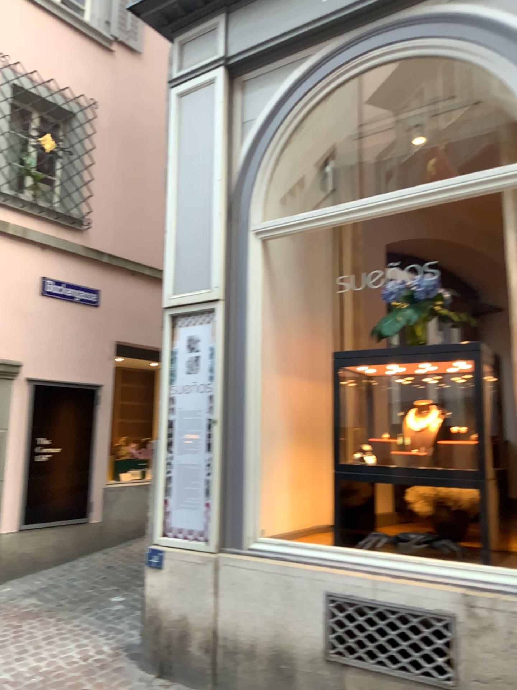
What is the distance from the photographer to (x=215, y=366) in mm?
3729

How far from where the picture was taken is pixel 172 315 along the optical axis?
3.90 meters

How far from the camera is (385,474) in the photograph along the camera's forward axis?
3451mm

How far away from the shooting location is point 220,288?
3.82m

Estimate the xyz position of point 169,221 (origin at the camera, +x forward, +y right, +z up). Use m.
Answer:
(4.08, -0.63, 0.83)

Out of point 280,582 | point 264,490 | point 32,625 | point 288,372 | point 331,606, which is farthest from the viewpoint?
point 32,625

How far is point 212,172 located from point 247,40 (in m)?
0.93

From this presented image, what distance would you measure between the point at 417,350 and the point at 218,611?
196cm

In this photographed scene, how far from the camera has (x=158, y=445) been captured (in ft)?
12.8

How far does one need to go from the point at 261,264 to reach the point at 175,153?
1102 mm

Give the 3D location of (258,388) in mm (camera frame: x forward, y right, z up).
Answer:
(3738, 7, -331)

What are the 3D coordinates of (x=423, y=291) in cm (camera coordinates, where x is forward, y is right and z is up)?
(354, 103, 29)

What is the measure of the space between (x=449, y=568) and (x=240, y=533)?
131 cm

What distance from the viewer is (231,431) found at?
3639mm

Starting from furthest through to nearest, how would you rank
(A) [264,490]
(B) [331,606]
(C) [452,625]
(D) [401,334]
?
1. (A) [264,490]
2. (D) [401,334]
3. (B) [331,606]
4. (C) [452,625]

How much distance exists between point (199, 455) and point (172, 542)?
0.59 meters

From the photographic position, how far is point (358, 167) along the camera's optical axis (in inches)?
176

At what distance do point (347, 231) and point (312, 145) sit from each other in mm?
825

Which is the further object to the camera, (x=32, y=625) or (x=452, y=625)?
(x=32, y=625)

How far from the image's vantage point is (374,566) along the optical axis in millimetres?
2994

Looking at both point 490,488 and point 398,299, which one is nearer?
point 490,488

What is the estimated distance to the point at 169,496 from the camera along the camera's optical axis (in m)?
3.90

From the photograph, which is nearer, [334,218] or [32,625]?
[334,218]
